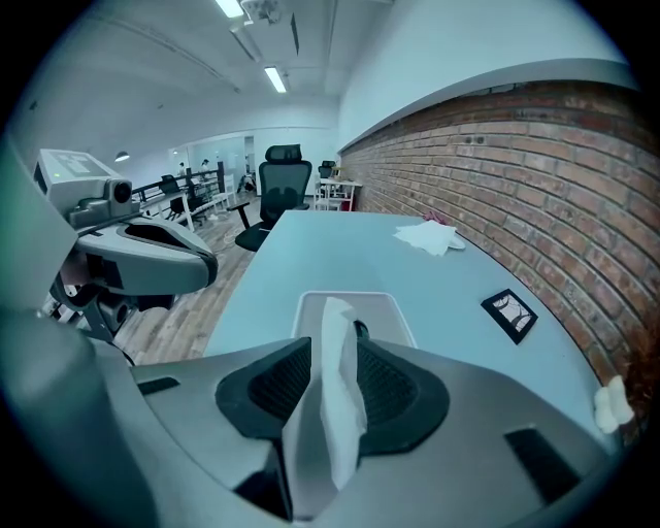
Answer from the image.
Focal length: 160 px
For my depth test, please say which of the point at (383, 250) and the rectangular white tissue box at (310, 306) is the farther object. the point at (383, 250)
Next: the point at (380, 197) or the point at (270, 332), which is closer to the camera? the point at (270, 332)
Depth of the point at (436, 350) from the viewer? approximately 7.0 inches
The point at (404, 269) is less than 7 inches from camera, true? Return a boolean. false
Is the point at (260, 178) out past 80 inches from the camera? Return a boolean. false
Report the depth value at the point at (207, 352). approximately 6.1 inches
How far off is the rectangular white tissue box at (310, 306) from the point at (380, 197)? approximately 64.3 inches
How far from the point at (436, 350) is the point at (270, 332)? approximately 9.2 inches
